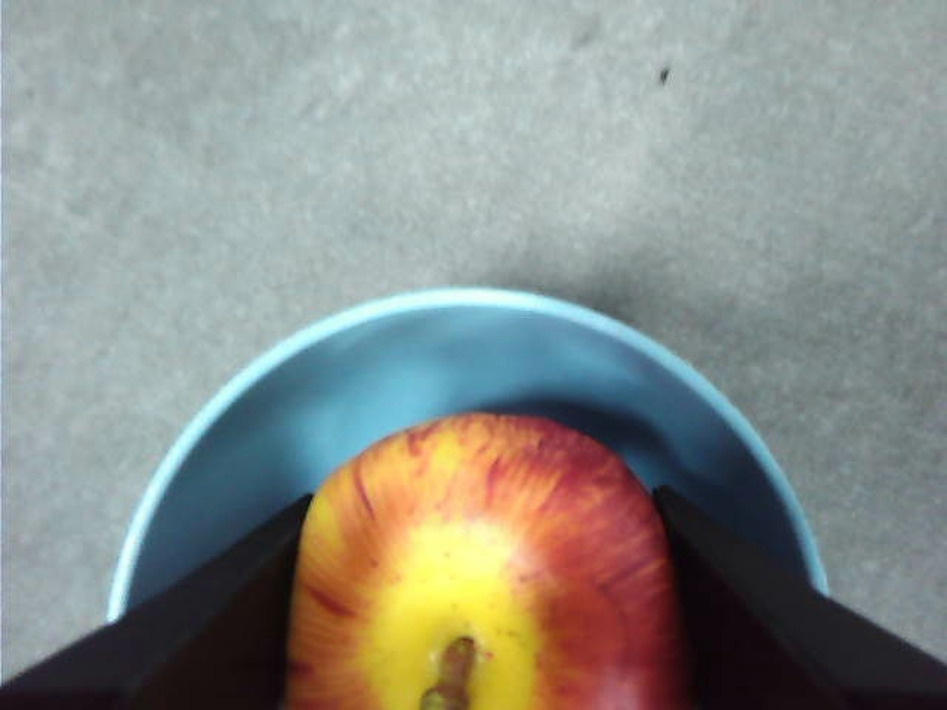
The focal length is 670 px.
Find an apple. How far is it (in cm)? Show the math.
Location: (484, 562)
Edge pixels: (298, 561), (671, 561)
Apparent size = 671 - 298 = 373 px
Actual size ~ 5.5 cm
Distance = focal length * actual size / apparent size = 670 * 5.5 / 373 = 9.9 cm
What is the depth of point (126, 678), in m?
0.069
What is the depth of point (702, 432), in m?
0.124
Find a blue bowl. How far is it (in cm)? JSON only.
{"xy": [386, 366], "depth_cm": 13.9}
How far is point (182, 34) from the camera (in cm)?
18.9
